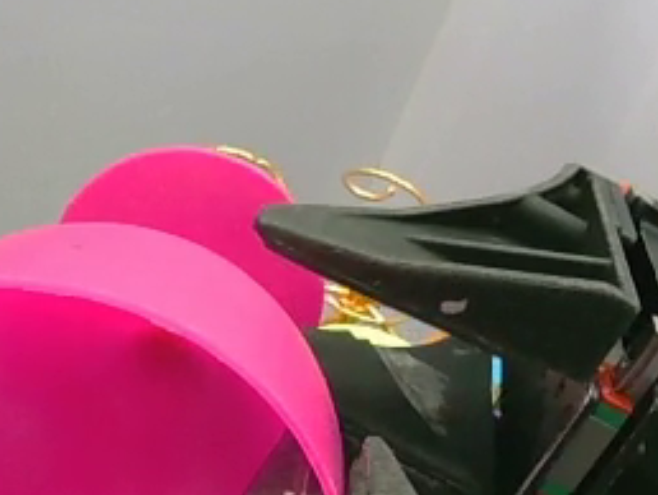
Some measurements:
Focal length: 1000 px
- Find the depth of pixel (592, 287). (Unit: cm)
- Somewhere near 20.5 cm.
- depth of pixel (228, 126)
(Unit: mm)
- Somewhere near 931 mm.
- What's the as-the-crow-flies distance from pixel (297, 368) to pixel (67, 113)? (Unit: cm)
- About 71.1 cm, straight-line.
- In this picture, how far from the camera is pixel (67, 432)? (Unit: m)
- Somewhere near 0.169 m.
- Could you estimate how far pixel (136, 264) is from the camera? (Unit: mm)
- 135 mm from the camera.
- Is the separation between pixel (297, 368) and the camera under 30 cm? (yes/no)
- Yes
